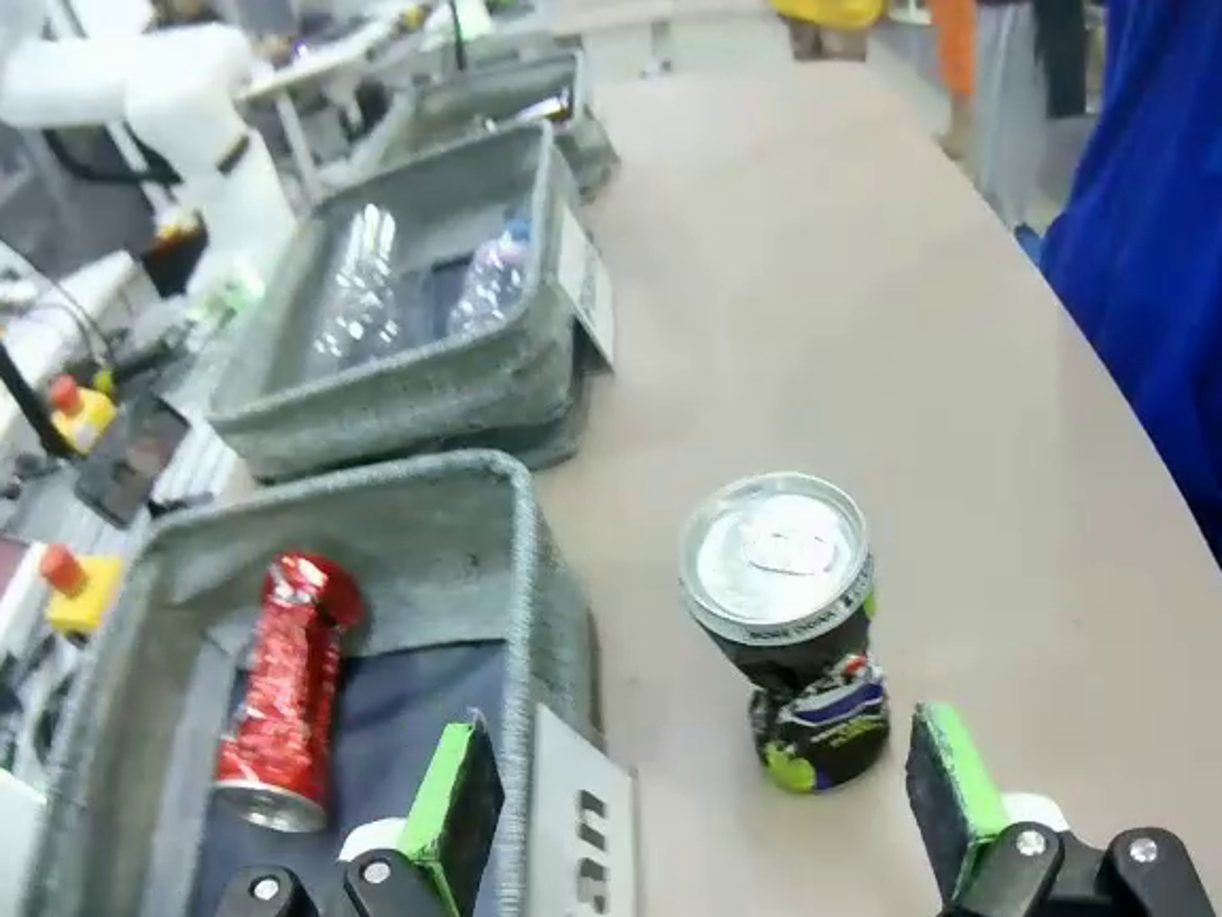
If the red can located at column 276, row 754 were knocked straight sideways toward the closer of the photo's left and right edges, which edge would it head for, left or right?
left
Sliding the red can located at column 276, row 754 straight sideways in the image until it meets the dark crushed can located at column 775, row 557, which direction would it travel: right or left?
right
